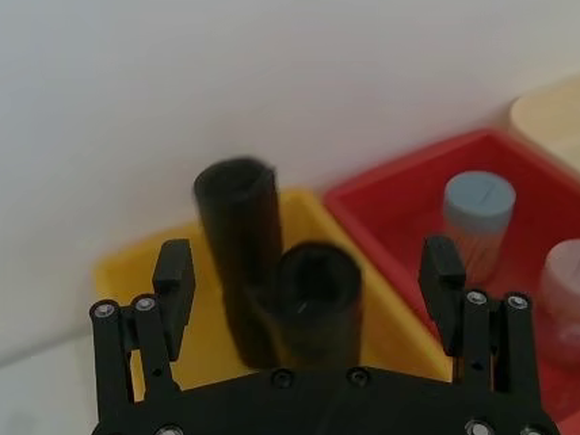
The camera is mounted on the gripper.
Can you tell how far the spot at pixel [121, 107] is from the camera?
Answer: That's 0.327 metres.
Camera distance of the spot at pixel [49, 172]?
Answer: I'd estimate 0.325 metres.
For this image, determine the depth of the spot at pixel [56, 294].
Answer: Maybe 0.383 metres.
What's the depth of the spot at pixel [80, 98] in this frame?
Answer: Around 0.311 metres.
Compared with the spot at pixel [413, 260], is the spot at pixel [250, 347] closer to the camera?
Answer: Yes.
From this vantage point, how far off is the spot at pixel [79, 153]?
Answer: About 0.329 metres from the camera.
